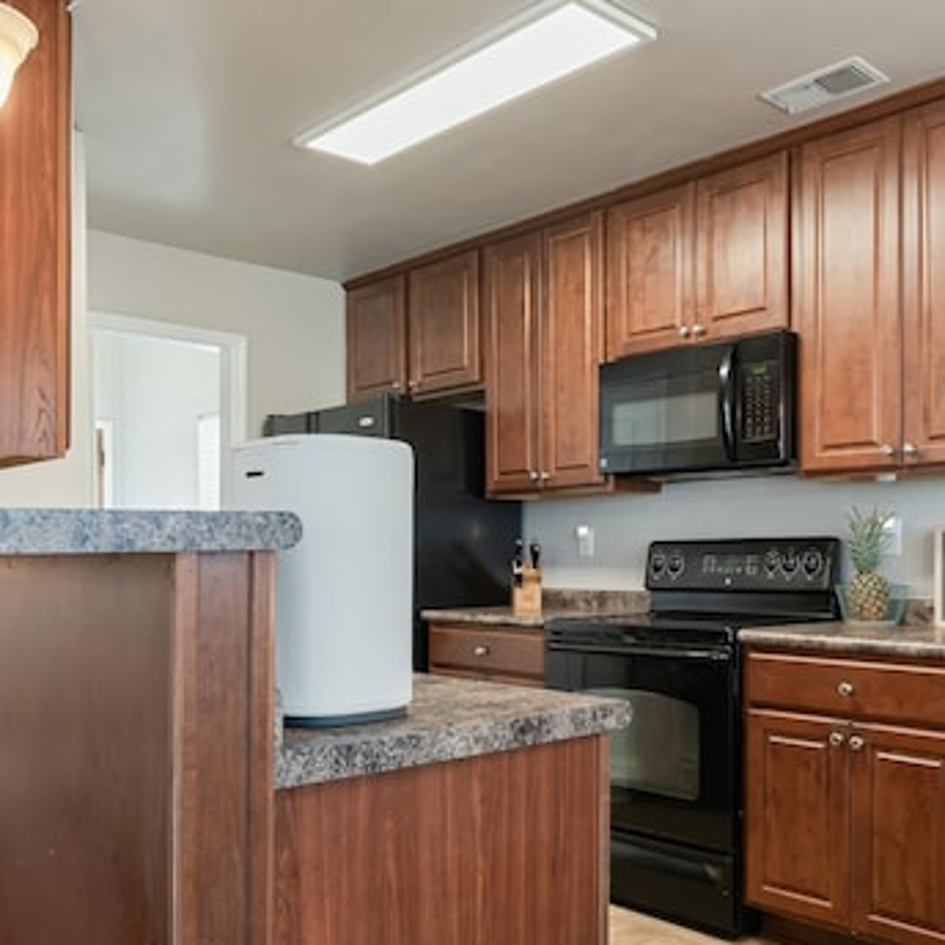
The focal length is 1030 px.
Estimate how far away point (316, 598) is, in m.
1.120
